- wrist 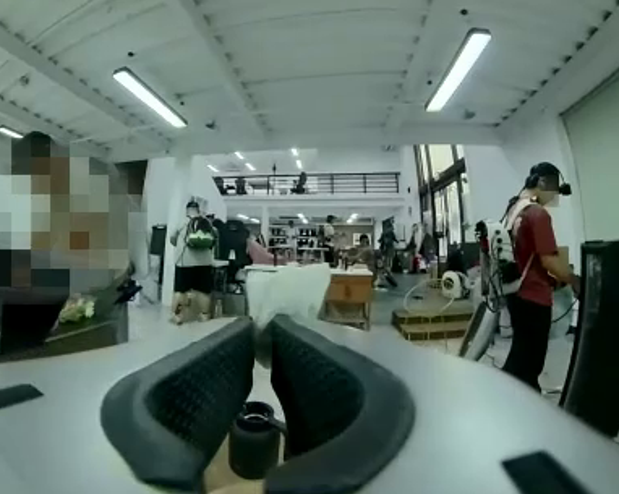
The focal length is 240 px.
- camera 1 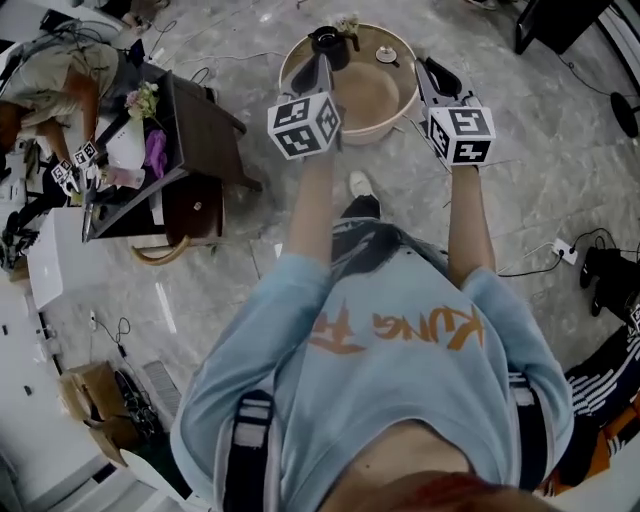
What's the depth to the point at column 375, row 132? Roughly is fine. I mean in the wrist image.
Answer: 3.4 m
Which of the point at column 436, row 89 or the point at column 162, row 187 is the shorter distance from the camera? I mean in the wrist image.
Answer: the point at column 436, row 89
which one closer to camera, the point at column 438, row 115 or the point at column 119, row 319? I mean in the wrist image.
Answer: the point at column 119, row 319
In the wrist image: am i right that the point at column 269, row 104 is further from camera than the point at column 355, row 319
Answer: nope
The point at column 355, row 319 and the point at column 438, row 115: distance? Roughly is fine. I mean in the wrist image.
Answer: 3.0 m
